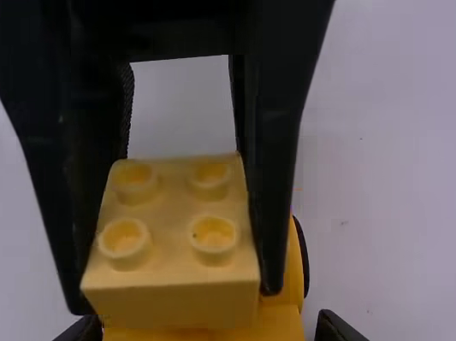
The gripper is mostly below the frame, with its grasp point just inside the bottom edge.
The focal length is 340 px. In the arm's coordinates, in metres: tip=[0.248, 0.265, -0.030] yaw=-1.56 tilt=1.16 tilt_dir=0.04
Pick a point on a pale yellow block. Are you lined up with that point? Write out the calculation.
Pale yellow block: at (174, 299)
Where the gripper would land if it went straight down: (211, 331)
Offset right in the picture ≈ -0.005 m
Offset up in the picture ≈ -0.006 m, after correcting for the viewing angle (in raw pixels, the point is above the landing spot)
Picture right, in the arm's axes = (cos(yaw), sin(yaw)) = (cos(-1.56), sin(-1.56)) = (0.011, -1.000)
Picture up, in the arm's axes = (-sin(yaw), cos(yaw)) = (1.000, 0.011)
Move = offset right × picture right + offset up × picture up = -0.005 × (0.011, -1.000) + (-0.006) × (1.000, 0.011) = (-0.006, 0.005) m
Target = tip + move = (0.248, 0.265) + (-0.006, 0.005) = (0.242, 0.270) m
Length of the move = √((-0.006)² + 0.005²) = 0.008 m
Lined up (within 0.02 m)? 0.008 < 0.02, so yes
